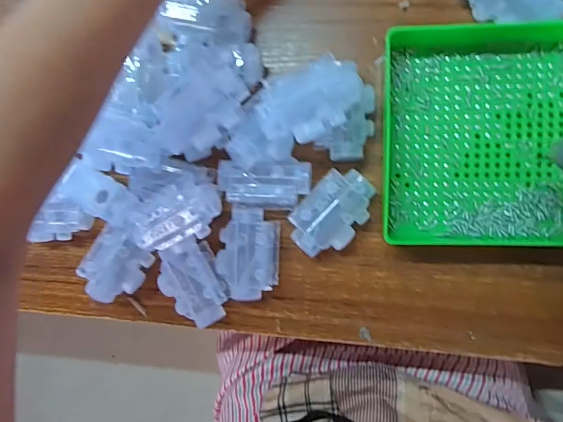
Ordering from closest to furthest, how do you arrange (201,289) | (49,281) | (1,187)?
(1,187)
(201,289)
(49,281)

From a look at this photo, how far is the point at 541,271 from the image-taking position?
31.4 cm

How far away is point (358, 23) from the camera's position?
13.07 inches

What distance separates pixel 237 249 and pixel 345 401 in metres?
0.21

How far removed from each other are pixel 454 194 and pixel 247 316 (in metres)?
0.19

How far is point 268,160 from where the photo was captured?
308 mm

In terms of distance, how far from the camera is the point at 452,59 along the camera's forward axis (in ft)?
1.02

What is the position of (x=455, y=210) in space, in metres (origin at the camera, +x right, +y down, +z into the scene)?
(0.128, 0.000, 0.312)

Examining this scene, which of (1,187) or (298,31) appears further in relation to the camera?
(298,31)

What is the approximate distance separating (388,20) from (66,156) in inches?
9.88

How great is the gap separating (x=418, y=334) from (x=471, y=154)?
14.2 centimetres

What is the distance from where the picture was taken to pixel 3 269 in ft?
0.63

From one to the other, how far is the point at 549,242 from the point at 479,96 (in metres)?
0.12

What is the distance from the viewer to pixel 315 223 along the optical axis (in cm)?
31.4

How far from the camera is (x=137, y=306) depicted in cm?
35.6

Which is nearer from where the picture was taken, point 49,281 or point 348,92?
point 348,92

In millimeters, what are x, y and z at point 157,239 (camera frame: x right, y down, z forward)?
(-92, 21, 315)

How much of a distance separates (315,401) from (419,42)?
13.22 inches

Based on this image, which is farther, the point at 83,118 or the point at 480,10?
the point at 480,10

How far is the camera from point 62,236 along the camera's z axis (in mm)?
350

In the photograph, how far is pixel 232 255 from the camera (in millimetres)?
322

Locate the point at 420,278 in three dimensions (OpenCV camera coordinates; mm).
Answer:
(108, 53, 329)

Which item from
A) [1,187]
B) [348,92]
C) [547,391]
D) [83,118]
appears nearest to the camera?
[1,187]
